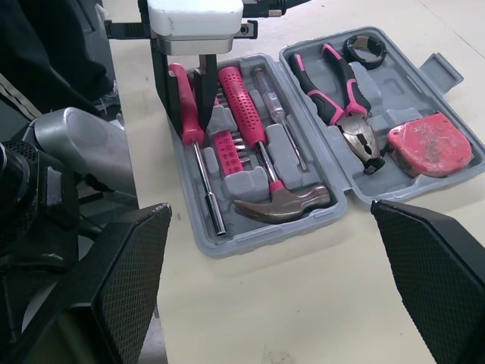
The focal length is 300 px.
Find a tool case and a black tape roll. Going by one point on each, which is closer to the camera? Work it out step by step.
Tool case: pixel (403, 92), depth ≈ 29.4 cm
Black tape roll: pixel (366, 43), depth ≈ 33.3 cm
Compare the depths: 29.4 < 33.3
Closer: tool case
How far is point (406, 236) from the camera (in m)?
0.082
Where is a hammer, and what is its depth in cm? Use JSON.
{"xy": [286, 206], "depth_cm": 23.4}
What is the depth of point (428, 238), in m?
0.072
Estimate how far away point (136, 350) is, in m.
0.071
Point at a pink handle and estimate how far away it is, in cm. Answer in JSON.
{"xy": [192, 134], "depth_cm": 25.9}
